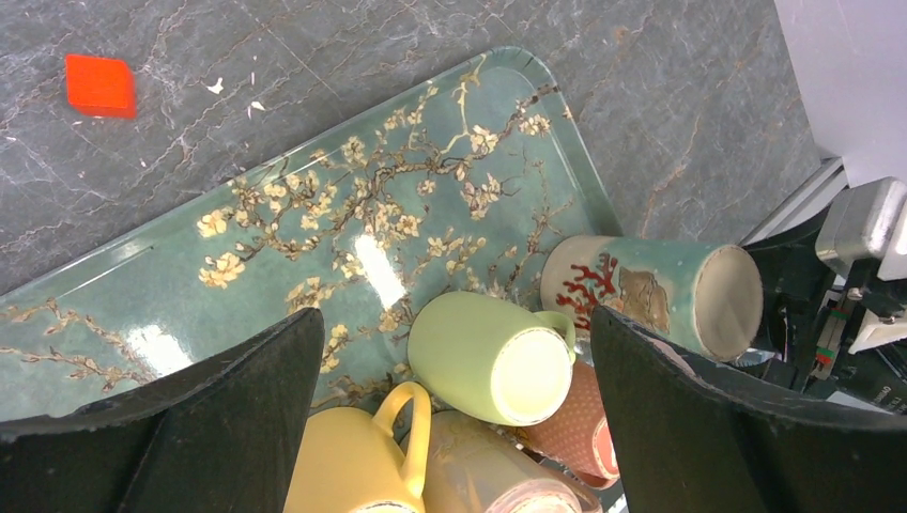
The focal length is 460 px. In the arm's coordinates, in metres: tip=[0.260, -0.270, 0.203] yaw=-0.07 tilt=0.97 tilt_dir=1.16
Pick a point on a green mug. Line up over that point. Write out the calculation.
Green mug: pixel (492, 357)
Going straight down, the gripper lands at: (338, 288)
Offset right in the image ≈ 0.064 m
Offset up in the image ≈ -0.036 m
Image right, in the arm's axes = (cos(yaw), sin(yaw)) = (cos(-0.07), sin(-0.07)) = (0.998, -0.070)
Image up, in the arm's axes = (-sin(yaw), cos(yaw)) = (0.070, 0.998)
Move = offset right × image right + offset up × image up = 0.064 × (0.998, -0.070) + (-0.036) × (0.070, 0.998) = (0.061, -0.040) m
Target = tip + move = (0.260, -0.270) + (0.061, -0.040) = (0.321, -0.310) m
Length of the move = √(0.061² + (-0.040)²) = 0.073 m
Lined up before moving (within 0.02 m)? 0.073 ≥ 0.02, so no
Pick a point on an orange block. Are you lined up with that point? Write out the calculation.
Orange block: pixel (98, 77)
Going straight down, the gripper lands at: (338, 288)
Offset right in the image ≈ -0.128 m
Offset up in the image ≈ 0.116 m
Image right, in the arm's axes = (cos(yaw), sin(yaw)) = (cos(-0.07), sin(-0.07)) = (0.998, -0.070)
Image up, in the arm's axes = (-sin(yaw), cos(yaw)) = (0.070, 0.998)
Move = offset right × image right + offset up × image up = -0.128 × (0.998, -0.070) + 0.116 × (0.070, 0.998) = (-0.120, 0.125) m
Target = tip + move = (0.260, -0.270) + (-0.120, 0.125) = (0.140, -0.145) m
Length of the move = √((-0.120)² + 0.125²) = 0.173 m
Lined up (within 0.02 m)? 0.173 ≥ 0.02, so no
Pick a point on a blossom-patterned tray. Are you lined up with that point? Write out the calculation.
Blossom-patterned tray: pixel (424, 203)
Going straight down, the gripper lands at: (338, 288)
Offset right in the image ≈ 0.063 m
Offset up in the image ≈ 0.062 m
Image right, in the arm's axes = (cos(yaw), sin(yaw)) = (cos(-0.07), sin(-0.07)) = (0.998, -0.070)
Image up, in the arm's axes = (-sin(yaw), cos(yaw)) = (0.070, 0.998)
Move = offset right × image right + offset up × image up = 0.063 × (0.998, -0.070) + 0.062 × (0.070, 0.998) = (0.067, 0.057) m
Target = tip + move = (0.260, -0.270) + (0.067, 0.057) = (0.327, -0.213) m
Length of the move = √(0.067² + 0.057²) = 0.088 m
Lined up (within 0.02 m)? 0.088 ≥ 0.02, so no
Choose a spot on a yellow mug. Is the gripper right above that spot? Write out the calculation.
Yellow mug: pixel (357, 475)
Going straight down, the gripper lands at: (338, 288)
Offset right in the image ≈ -0.006 m (measured parallel to the ground, though from here the point appears right of the landing spot)
Offset up in the image ≈ -0.095 m
Image right, in the arm's axes = (cos(yaw), sin(yaw)) = (cos(-0.07), sin(-0.07)) = (0.998, -0.070)
Image up, in the arm's axes = (-sin(yaw), cos(yaw)) = (0.070, 0.998)
Move = offset right × image right + offset up × image up = -0.006 × (0.998, -0.070) + (-0.095) × (0.070, 0.998) = (-0.013, -0.094) m
Target = tip + move = (0.260, -0.270) + (-0.013, -0.094) = (0.247, -0.364) m
Length of the move = √((-0.013)² + (-0.094)²) = 0.095 m
Lined up (within 0.02 m)? 0.095 ≥ 0.02, so no
